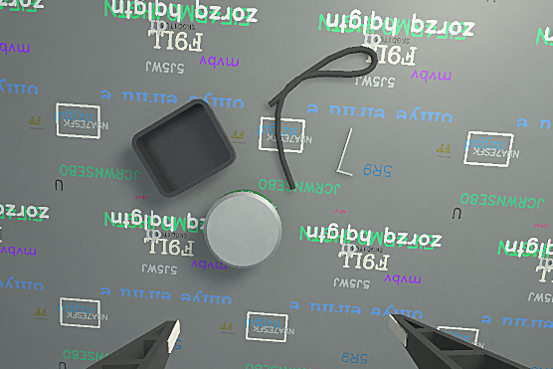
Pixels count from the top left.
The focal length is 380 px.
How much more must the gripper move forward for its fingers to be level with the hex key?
About 27.7 cm
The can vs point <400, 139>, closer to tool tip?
The can
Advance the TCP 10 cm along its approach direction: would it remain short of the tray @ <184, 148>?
Yes
